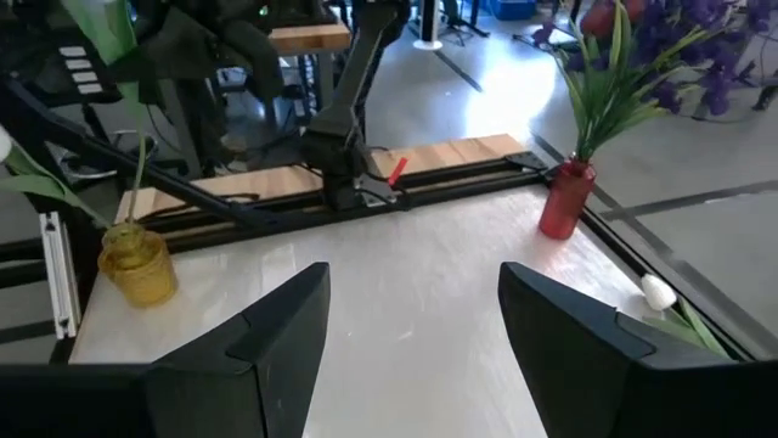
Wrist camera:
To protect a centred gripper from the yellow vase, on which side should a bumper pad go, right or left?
Left
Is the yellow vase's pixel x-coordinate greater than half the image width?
No
